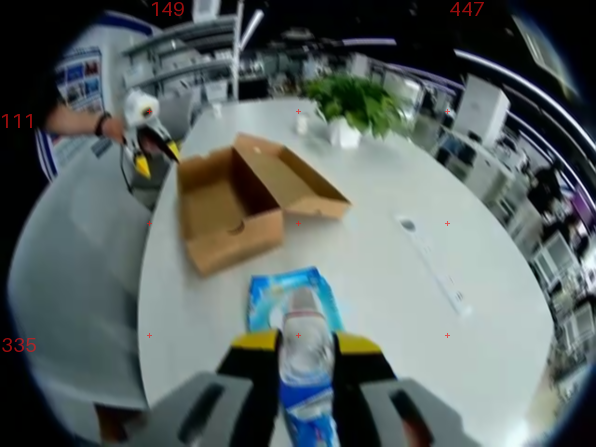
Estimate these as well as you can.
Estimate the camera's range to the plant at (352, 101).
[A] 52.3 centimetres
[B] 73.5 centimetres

[A]

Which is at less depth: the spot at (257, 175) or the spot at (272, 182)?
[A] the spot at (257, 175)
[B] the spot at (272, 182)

[A]

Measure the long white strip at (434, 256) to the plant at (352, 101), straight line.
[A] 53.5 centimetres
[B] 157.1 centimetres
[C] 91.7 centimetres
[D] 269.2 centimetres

[A]

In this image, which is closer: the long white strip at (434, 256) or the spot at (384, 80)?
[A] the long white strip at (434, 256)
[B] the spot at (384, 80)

[A]

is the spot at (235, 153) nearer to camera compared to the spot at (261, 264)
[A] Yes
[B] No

[B]

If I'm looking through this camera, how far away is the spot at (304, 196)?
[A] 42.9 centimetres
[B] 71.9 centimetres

[A]

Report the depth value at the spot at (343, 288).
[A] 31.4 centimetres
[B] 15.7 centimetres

[A]

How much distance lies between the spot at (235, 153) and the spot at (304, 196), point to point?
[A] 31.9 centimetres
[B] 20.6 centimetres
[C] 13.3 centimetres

[B]

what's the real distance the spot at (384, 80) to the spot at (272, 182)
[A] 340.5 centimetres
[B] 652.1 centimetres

[B]

